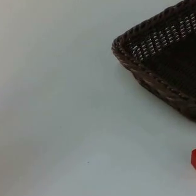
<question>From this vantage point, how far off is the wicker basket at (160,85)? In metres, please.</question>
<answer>0.470 metres</answer>
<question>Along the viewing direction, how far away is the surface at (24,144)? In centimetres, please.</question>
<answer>51.1 centimetres</answer>
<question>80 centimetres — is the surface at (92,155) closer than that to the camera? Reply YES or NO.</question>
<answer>YES</answer>
